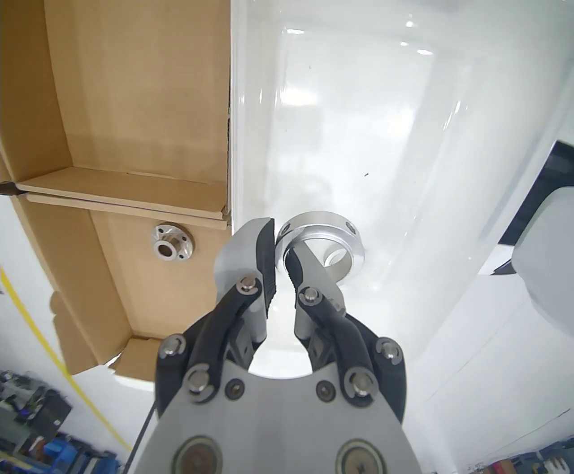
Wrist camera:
### Distance of the brown cardboard box located at [135, 89] relative to the silver flanged hub located at [170, 243]? (Unit: inches) Tell me briefly.
Straight line: 6.3 inches.

### What's the distance to the point at [121, 443] from the camera position? (Unit: inches) Tell me briefly.
119.4 inches, roughly.

### Find the distance between the point at [121, 443] and the point at [276, 370]. (Unit: inches) Tell me briefly.
Roughly 182.8 inches in a straight line.

### Tell me the distance from the camera to the brown cardboard box located at [135, 89]. (Unit: inches) Tell me briefly.
About 7.7 inches from the camera.

### Seen from the camera, which is farther off, the point at [420, 310] or the silver flanged hub located at [170, 243]? Tell me briefly.
That would be the point at [420, 310].

